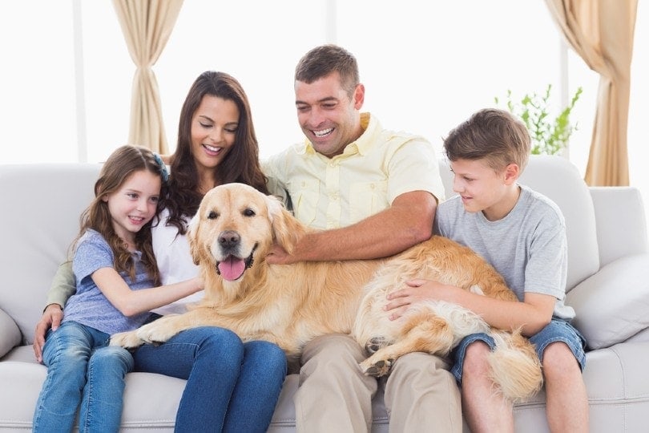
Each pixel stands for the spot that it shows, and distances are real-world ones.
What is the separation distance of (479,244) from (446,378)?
0.56 metres

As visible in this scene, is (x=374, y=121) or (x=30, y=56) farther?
(x=30, y=56)

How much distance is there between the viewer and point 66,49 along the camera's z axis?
199 inches

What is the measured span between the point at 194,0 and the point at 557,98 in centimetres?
292

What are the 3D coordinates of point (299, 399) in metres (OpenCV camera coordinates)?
(-0.07, 0.48, 1.77)

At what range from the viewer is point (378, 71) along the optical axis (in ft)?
17.3

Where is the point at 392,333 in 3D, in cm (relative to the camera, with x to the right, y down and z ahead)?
(20, 35, 202)

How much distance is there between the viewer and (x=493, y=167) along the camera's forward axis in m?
2.01

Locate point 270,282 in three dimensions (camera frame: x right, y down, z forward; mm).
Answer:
(-172, 210, 2154)

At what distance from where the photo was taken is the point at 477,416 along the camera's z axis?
178 centimetres

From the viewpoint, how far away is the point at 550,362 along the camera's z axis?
72.2 inches

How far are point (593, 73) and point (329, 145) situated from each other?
3780 millimetres

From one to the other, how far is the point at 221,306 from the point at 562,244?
106cm

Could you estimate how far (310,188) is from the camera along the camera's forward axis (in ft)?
8.21

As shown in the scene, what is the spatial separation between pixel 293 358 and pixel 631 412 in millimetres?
982

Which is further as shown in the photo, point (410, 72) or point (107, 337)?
point (410, 72)

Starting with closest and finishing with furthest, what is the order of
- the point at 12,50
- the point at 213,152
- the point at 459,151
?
the point at 459,151 → the point at 213,152 → the point at 12,50

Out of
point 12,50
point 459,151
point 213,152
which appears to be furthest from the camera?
point 12,50

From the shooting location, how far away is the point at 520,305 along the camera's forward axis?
1941mm

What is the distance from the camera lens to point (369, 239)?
223 cm

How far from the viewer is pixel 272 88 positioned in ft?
17.1

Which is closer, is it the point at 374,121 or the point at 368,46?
the point at 374,121

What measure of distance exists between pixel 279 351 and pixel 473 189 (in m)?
0.74
